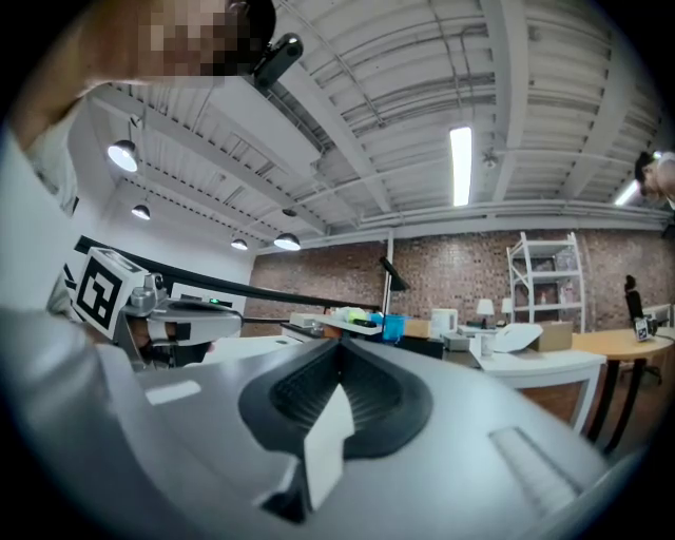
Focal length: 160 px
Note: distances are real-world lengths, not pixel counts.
need distance the point at 408,226 to the point at 369,223
Answer: About 2.7 ft.
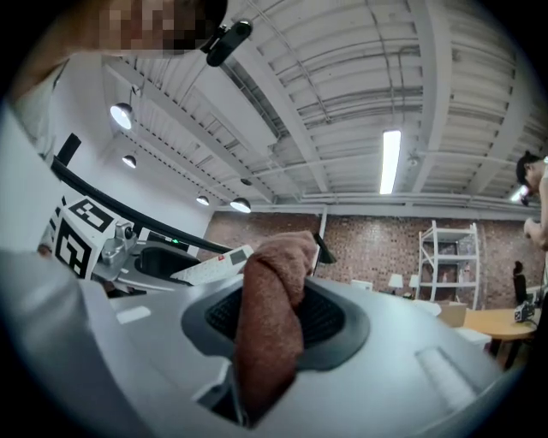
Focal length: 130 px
need distance the point at 360,169 to the point at 263,221
Answer: About 10.5 ft.
